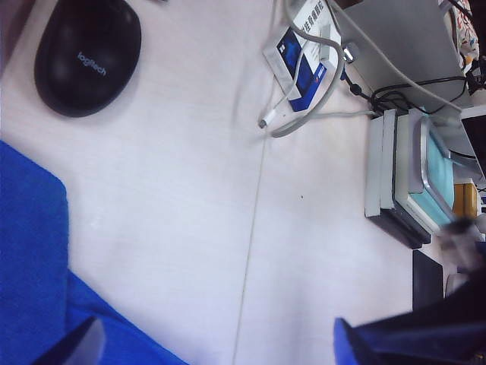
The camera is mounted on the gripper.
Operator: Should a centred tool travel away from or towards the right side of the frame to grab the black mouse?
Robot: away from
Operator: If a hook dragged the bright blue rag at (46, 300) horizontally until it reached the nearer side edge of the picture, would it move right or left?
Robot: left
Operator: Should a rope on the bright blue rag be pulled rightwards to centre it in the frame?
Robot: yes
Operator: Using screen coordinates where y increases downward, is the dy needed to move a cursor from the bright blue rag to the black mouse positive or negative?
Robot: negative
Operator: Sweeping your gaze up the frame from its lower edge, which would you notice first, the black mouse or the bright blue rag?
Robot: the bright blue rag
